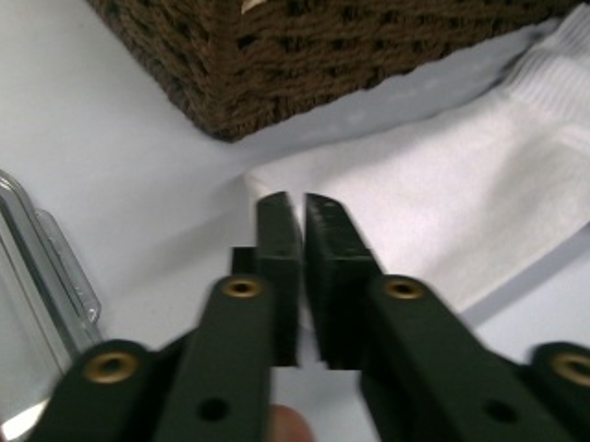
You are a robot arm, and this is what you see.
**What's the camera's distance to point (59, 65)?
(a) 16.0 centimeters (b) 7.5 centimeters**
a

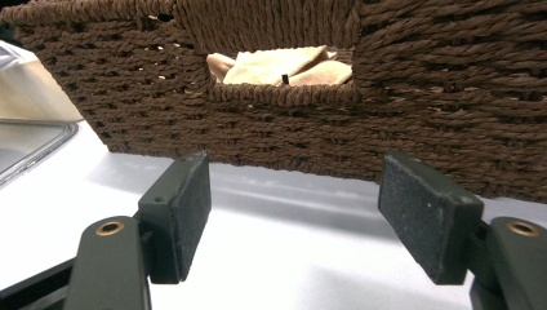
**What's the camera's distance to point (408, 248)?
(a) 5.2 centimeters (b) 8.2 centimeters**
b

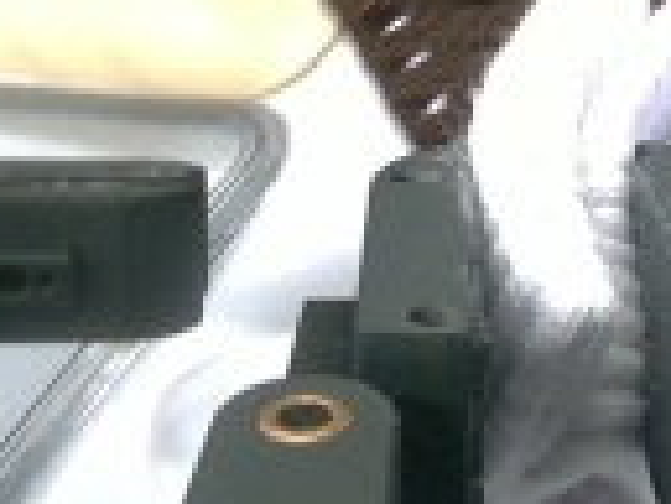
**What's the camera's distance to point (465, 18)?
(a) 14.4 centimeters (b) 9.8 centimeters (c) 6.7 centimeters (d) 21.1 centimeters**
d

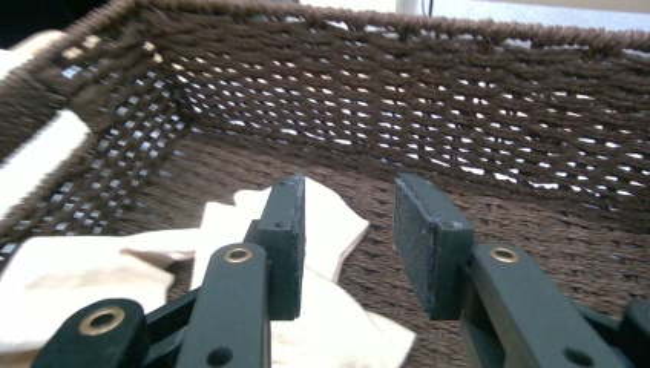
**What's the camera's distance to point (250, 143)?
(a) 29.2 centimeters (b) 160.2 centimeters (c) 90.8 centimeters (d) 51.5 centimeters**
a

